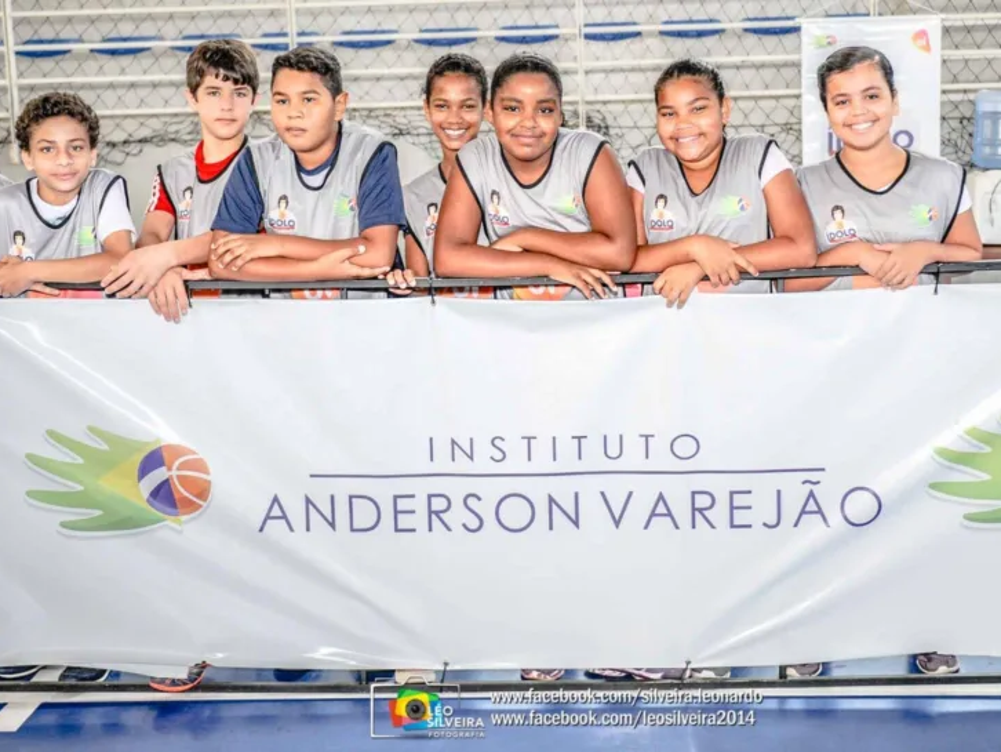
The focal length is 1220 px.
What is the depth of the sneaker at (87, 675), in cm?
354.1
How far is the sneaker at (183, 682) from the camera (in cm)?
335.7
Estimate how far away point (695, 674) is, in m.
3.318
